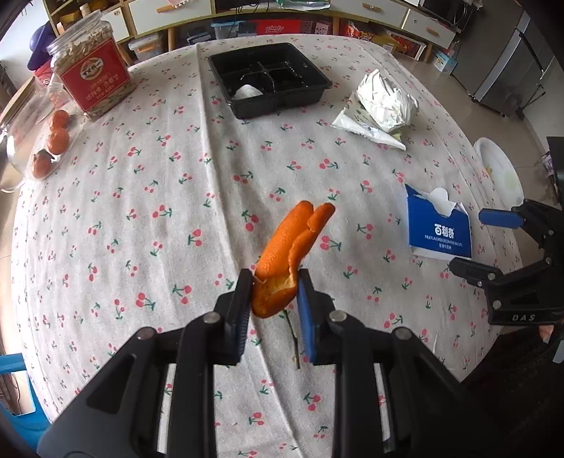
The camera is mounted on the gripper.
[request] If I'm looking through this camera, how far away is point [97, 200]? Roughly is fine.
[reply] roughly 161 mm
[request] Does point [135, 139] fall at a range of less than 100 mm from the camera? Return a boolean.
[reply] false
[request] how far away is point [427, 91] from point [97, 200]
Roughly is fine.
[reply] roughly 531 mm
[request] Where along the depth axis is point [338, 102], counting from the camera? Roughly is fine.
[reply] roughly 227 mm
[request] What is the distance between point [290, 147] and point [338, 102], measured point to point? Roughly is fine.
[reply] roughly 100 mm
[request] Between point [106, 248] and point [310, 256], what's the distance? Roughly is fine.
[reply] roughly 178 mm
